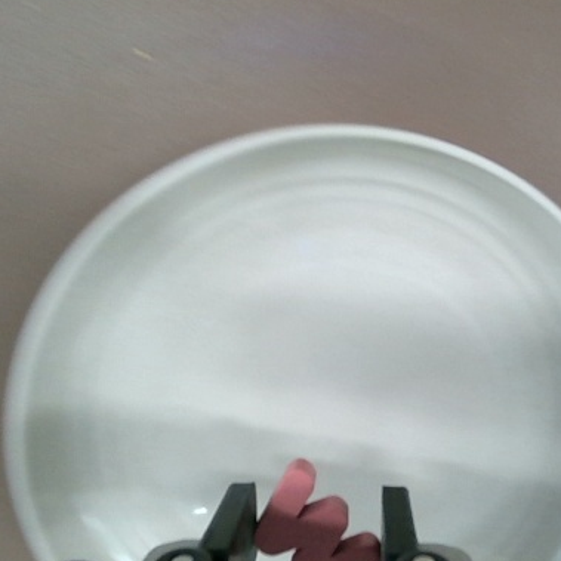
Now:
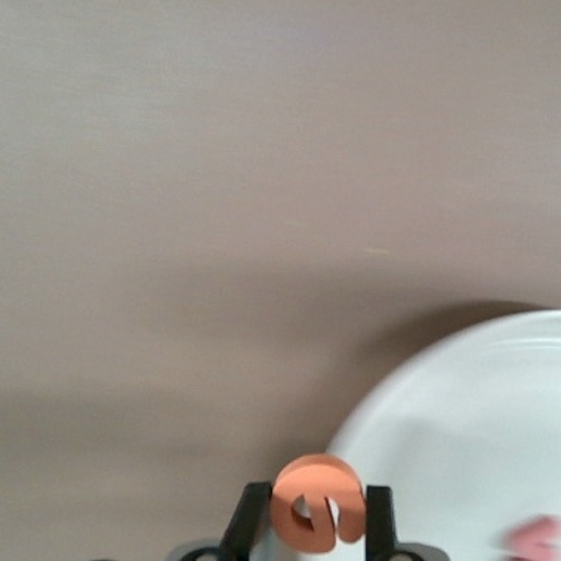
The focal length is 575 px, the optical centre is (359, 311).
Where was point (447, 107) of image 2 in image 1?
out of view
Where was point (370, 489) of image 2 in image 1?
on the gripper
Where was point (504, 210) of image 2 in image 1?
[311, 11]
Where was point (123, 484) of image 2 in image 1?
out of view
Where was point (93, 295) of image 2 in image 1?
out of view
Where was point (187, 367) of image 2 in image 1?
out of view
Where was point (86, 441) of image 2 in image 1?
out of view
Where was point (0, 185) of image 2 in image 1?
out of view
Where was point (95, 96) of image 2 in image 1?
out of view
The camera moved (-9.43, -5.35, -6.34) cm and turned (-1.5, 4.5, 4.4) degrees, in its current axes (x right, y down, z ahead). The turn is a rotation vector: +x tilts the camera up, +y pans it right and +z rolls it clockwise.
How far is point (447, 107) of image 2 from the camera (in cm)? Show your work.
Same point in image 1: out of view, so can't triangulate
Depth: about 22.1 cm
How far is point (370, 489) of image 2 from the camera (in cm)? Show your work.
Same point in image 1: it moves with the camera, so can't triangulate
Depth: about 15.2 cm
